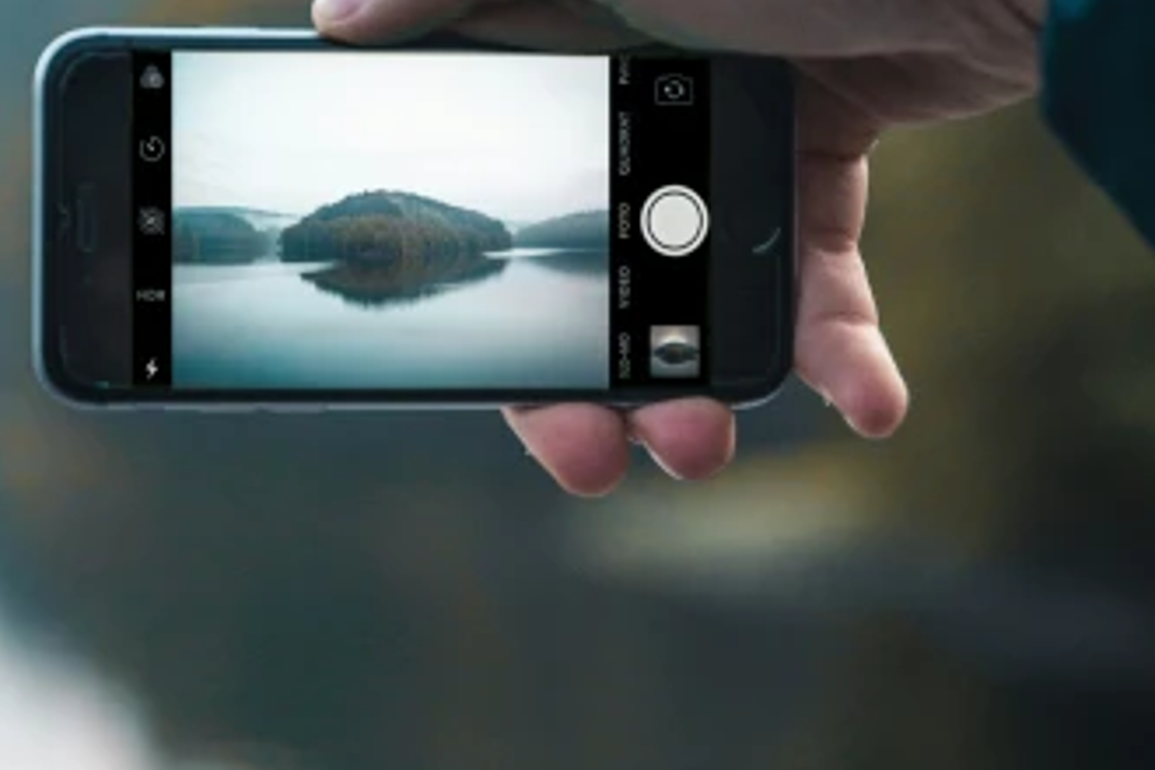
<question>Next: overall length of the smartphone at pixel <407, 222>. (Unit: cm)</question>
<answer>13.8</answer>
<question>Teleop here, how wide is the smartphone at pixel <407, 222> so I can set the jaws? (Unit: cm)</question>
<answer>6.5</answer>
